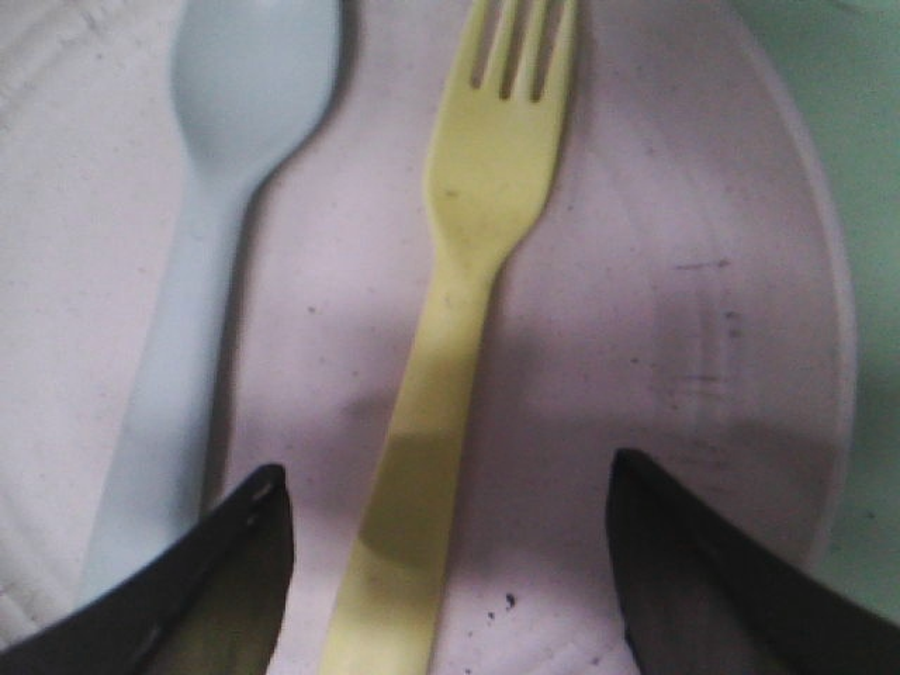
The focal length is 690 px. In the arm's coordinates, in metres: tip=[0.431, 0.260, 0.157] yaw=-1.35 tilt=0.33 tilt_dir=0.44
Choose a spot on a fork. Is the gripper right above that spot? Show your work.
Fork: pixel (498, 130)
Where the gripper would land: (472, 468)
Gap right in the picture ≈ 0.007 m
Gap up in the picture ≈ 0.068 m
Picture right, in the arm's axes = (cos(yaw), sin(yaw)) = (cos(-1.35), sin(-1.35)) = (0.219, -0.976)
Picture up, in the arm's axes = (-sin(yaw), cos(yaw)) = (0.976, 0.219)
Move = gap right × picture right + gap up × picture up = 0.007 × (0.219, -0.976) + 0.068 × (0.976, 0.219) = (0.068, 0.008) m
Goal = tip + move = (0.431, 0.260) + (0.068, 0.008) = (0.499, 0.268) m
Distance to move = √(0.068² + 0.008²) = 0.068 m
Lined up (within 0.02 m)? 0.068 ≥ 0.02, so no
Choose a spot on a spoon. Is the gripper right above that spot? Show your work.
Spoon: pixel (255, 62)
Where the gripper would land: (472, 468)
Gap right in the picture ≈ -0.039 m
Gap up in the picture ≈ 0.082 m
Picture right, in the arm's axes = (cos(yaw), sin(yaw)) = (cos(-1.35), sin(-1.35)) = (0.219, -0.976)
Picture up, in the arm's axes = (-sin(yaw), cos(yaw)) = (0.976, 0.219)
Move = gap right × picture right + gap up × picture up = -0.039 × (0.219, -0.976) + 0.082 × (0.976, 0.219) = (0.071, 0.056) m
Goal = tip + move = (0.431, 0.260) + (0.071, 0.056) = (0.502, 0.316) m
Distance to move = √(0.071² + 0.056²) = 0.090 m
Lined up (within 0.02 m)? 0.090 ≥ 0.02, so no
